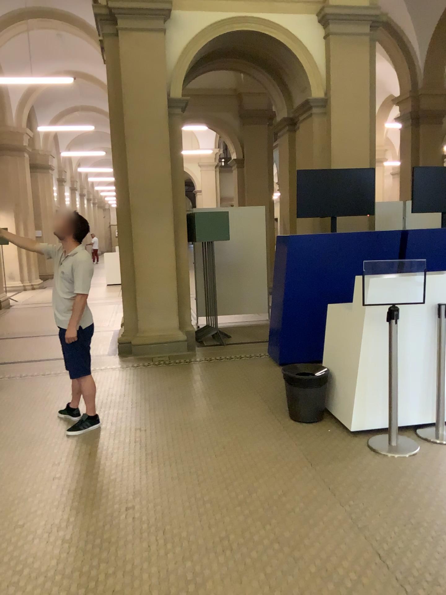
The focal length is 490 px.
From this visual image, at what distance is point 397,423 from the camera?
3.70 metres

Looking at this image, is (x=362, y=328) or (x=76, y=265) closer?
(x=362, y=328)

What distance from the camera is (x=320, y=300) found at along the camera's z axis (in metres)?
4.08

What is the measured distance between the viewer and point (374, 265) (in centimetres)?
344

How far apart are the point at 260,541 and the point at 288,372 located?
72.1 inches

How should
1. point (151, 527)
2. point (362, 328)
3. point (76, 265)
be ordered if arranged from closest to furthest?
point (151, 527), point (362, 328), point (76, 265)

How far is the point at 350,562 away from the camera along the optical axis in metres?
2.25

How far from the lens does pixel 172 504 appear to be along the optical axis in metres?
2.77

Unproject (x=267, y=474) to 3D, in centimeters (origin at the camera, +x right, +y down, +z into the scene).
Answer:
(27, 111, 307)

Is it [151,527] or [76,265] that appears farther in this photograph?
[76,265]

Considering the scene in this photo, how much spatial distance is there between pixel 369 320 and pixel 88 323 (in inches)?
84.1

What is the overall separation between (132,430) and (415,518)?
7.06ft

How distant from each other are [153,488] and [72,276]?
5.57ft

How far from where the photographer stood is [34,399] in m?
4.56

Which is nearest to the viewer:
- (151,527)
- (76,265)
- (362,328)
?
(151,527)

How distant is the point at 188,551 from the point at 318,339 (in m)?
2.21

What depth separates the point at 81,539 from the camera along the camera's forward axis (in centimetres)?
250

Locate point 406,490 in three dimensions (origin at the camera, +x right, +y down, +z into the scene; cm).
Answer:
(105, 112, 284)

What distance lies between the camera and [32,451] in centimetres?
355

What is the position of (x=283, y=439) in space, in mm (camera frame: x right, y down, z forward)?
(433, 1045, 3584)

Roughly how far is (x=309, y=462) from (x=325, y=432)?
52 centimetres

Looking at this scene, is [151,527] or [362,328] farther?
[362,328]

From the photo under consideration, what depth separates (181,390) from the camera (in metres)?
4.78
